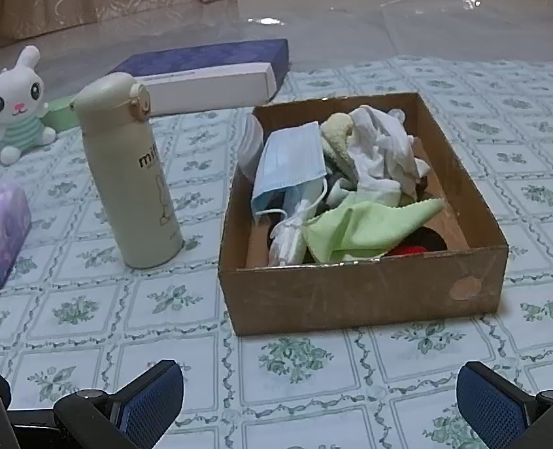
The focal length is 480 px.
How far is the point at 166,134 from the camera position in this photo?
72.8 centimetres

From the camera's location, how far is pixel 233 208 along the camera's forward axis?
0.411 m

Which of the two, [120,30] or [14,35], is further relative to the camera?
[14,35]

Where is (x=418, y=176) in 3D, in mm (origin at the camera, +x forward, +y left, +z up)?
(463, -137, 48)

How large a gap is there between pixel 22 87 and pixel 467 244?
0.703 meters

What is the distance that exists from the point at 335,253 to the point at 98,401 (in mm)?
308

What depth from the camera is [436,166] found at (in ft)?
1.715

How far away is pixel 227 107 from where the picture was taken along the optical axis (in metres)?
0.779

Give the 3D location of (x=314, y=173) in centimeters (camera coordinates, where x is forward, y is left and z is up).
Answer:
(41.2, -3.2, 4.3)

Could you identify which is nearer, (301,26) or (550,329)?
(550,329)

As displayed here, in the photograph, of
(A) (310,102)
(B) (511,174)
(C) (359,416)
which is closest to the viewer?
(C) (359,416)

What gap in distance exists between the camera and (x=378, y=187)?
423 millimetres

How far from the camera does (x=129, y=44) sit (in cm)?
134.6

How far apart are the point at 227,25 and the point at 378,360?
125.4 centimetres

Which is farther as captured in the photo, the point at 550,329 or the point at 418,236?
the point at 418,236

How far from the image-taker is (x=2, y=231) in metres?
0.480

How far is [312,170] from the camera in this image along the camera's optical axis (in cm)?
41.8

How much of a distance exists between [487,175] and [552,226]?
0.109 meters

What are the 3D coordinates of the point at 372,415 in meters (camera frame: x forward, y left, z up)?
(0.293, -0.060, -0.123)

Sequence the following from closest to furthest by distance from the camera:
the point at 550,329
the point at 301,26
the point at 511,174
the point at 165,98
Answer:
1. the point at 550,329
2. the point at 511,174
3. the point at 165,98
4. the point at 301,26

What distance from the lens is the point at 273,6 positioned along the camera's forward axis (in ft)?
4.849

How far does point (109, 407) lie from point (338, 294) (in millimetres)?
262

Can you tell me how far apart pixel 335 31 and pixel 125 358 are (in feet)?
3.409
